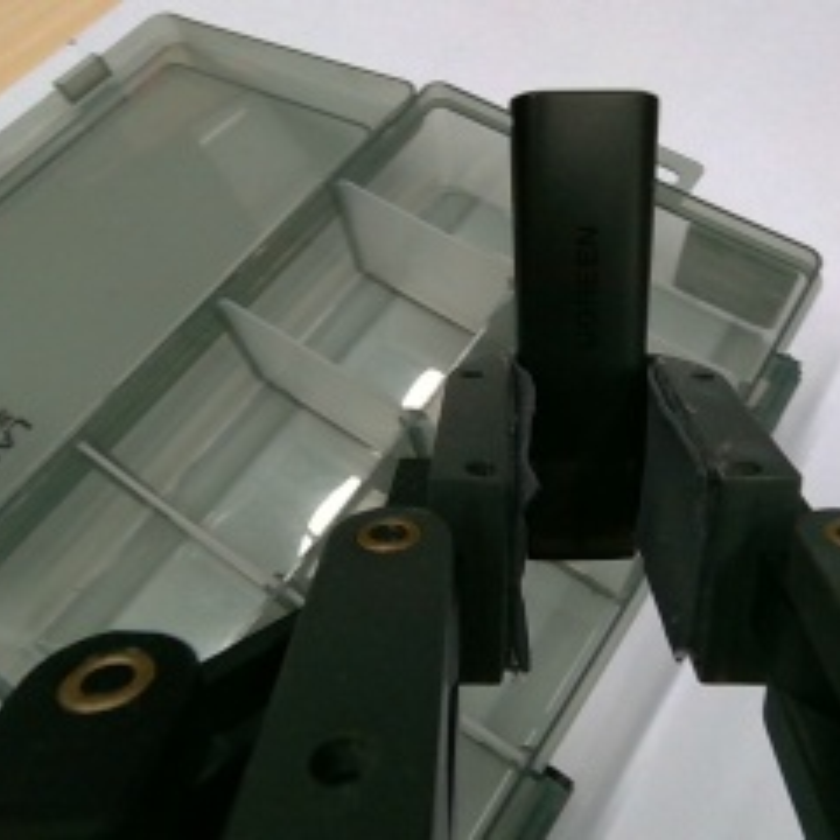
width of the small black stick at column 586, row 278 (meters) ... 0.017
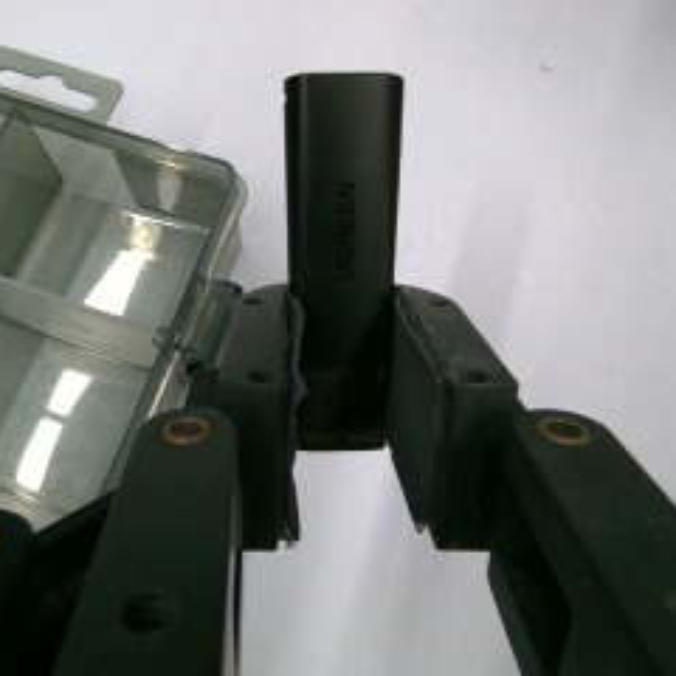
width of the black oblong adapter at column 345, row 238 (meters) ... 0.016
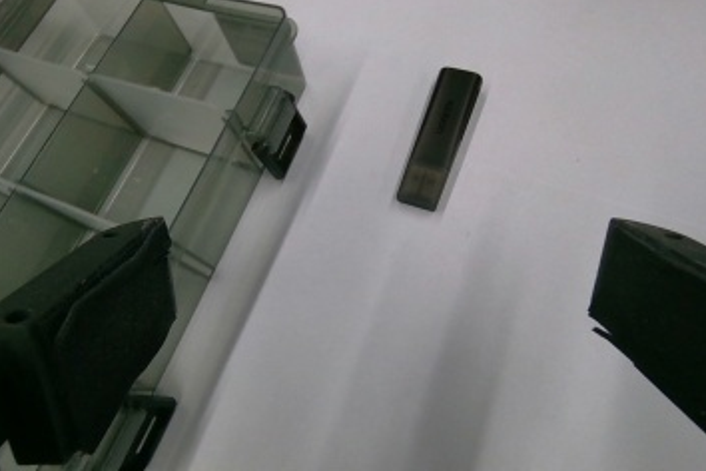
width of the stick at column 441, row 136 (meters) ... 0.016
